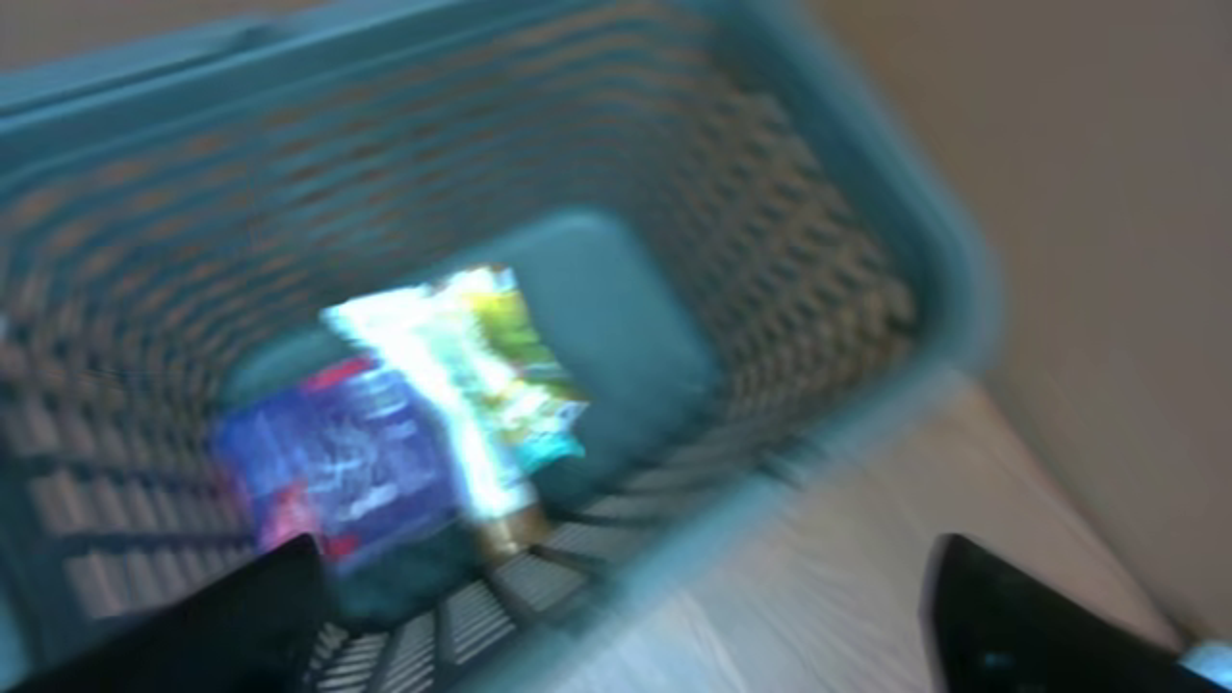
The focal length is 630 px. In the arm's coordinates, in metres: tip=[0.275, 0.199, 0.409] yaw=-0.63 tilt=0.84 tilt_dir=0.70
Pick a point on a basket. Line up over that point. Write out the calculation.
Basket: pixel (266, 164)
Where the gripper would land: (481, 575)
Error right in the picture ≈ -0.132 m
Error up in the picture ≈ 0.193 m
Picture right, in the arm's axes = (cos(yaw), sin(yaw)) = (cos(-0.63), sin(-0.63)) = (0.808, -0.589)
Picture up, in the arm's axes = (-sin(yaw), cos(yaw)) = (0.589, 0.808)
Move = error right · picture right + error up · picture up = -0.132 · (0.808, -0.589) + 0.193 · (0.589, 0.808) = (0.007, 0.234) m
Target = tip + move = (0.275, 0.199) + (0.007, 0.234) = (0.282, 0.433) m
Distance to move = √(0.007² + 0.234²) = 0.234 m
Lined up already (within 0.02 m)? 0.234 ≥ 0.02, so no
